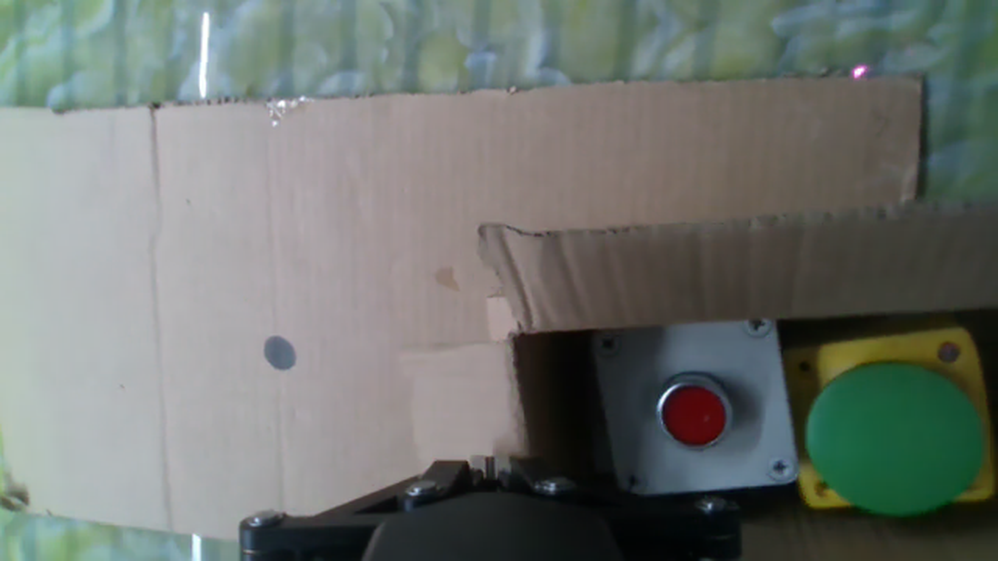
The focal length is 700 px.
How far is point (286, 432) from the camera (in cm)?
43.3
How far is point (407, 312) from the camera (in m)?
0.400
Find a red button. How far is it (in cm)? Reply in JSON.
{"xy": [694, 415], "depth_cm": 26.5}
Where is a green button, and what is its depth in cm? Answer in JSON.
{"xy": [895, 430], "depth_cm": 25.7}
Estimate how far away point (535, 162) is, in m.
0.369
